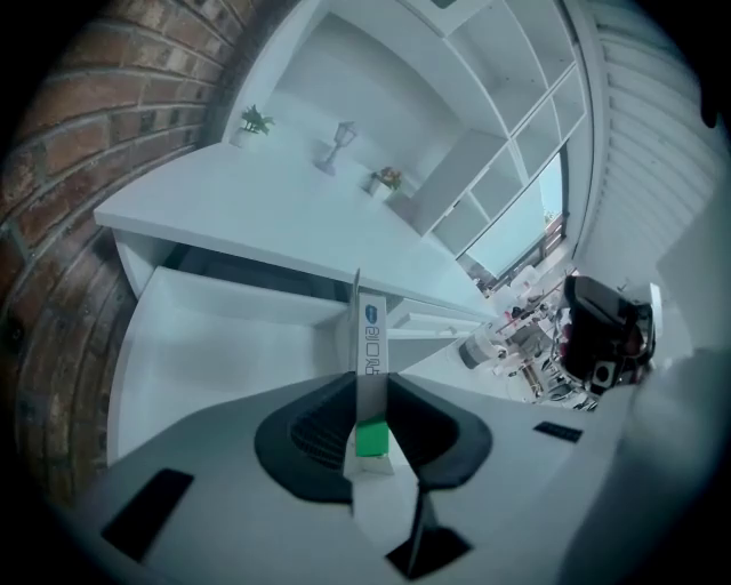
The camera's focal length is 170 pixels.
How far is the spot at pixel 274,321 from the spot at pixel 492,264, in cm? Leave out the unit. 295.8
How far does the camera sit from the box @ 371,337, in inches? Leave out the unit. 4.2
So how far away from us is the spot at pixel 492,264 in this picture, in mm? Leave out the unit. 2319
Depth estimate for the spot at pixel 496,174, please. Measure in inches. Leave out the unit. 25.1
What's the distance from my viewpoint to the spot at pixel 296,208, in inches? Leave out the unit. 9.3
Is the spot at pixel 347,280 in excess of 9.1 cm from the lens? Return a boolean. true
